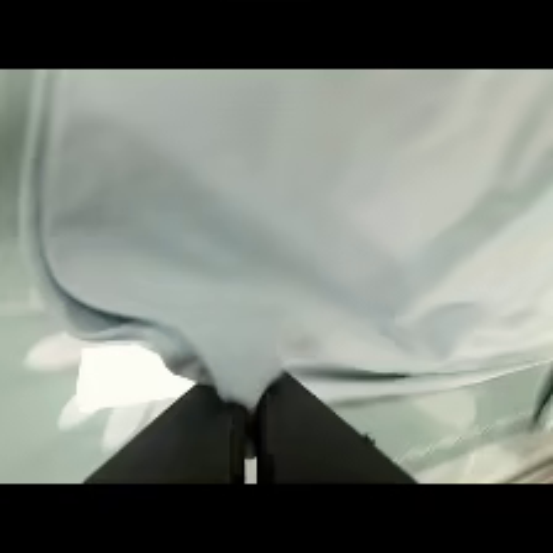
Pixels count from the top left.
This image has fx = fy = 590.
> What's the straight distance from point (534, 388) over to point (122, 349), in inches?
That's roughly 14.0 inches.
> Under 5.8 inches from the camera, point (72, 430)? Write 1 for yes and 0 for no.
0
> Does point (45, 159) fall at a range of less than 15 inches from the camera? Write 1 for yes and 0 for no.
1
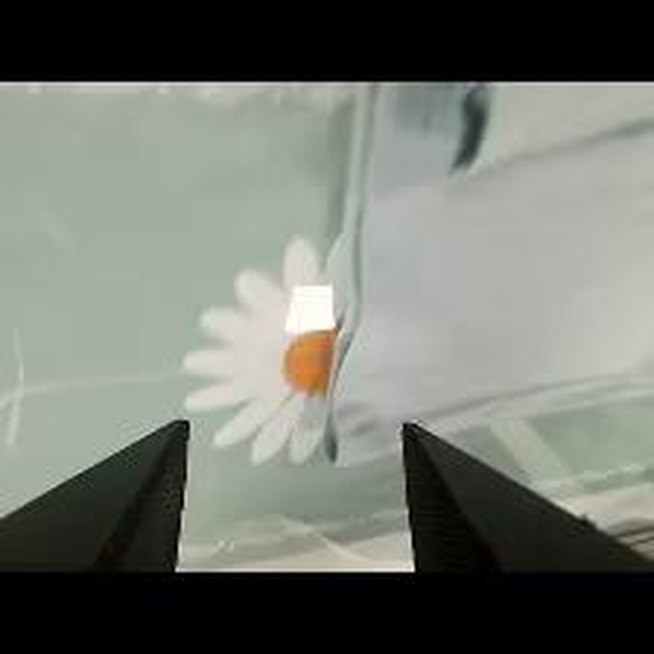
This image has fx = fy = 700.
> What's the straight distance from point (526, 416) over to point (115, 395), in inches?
That's roughly 8.5 inches.
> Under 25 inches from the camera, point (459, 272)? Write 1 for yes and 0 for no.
1
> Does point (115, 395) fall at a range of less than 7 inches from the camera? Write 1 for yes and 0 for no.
0
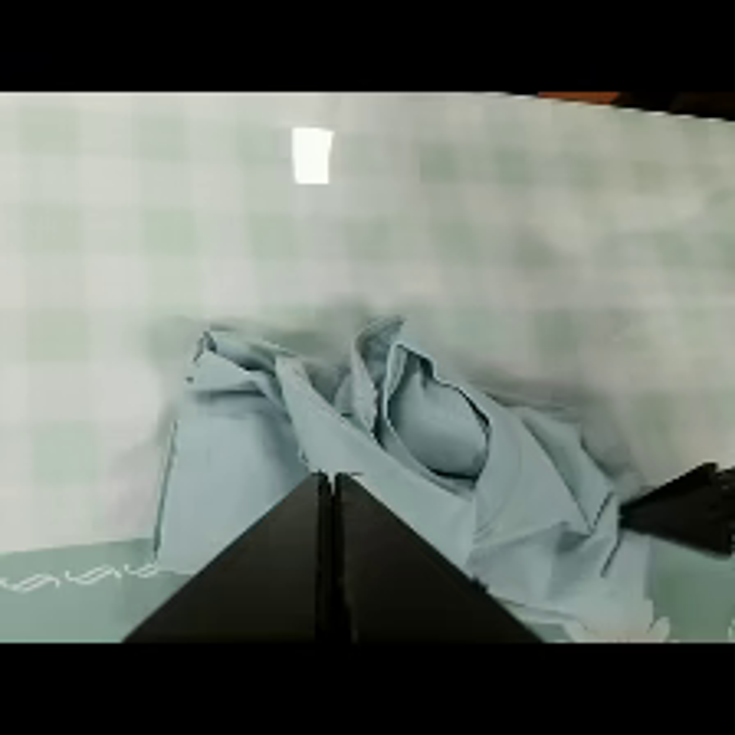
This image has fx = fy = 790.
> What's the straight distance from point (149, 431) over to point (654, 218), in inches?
That's roughly 20.1 inches.
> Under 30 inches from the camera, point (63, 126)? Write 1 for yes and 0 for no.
1
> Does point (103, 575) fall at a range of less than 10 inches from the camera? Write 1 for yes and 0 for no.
0
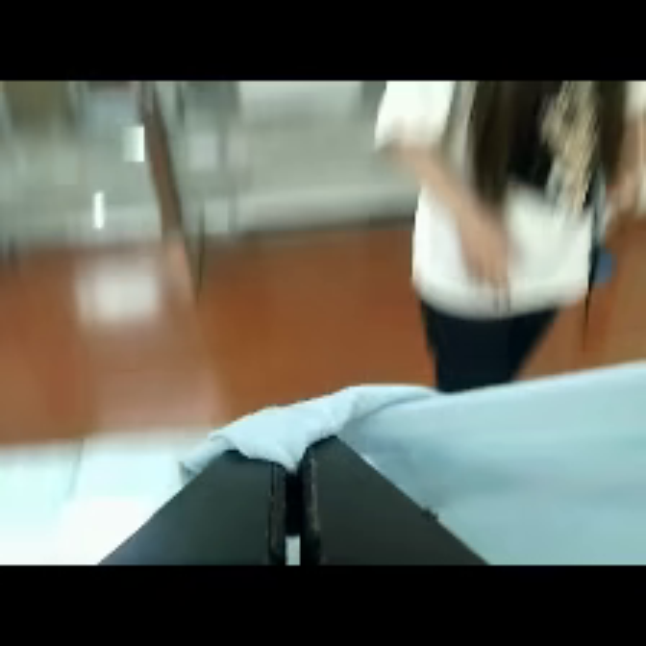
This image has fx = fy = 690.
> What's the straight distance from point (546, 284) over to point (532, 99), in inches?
That's roughly 10.8 inches.
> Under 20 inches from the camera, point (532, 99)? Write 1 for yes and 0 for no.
0
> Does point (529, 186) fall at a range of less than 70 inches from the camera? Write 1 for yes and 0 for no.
1
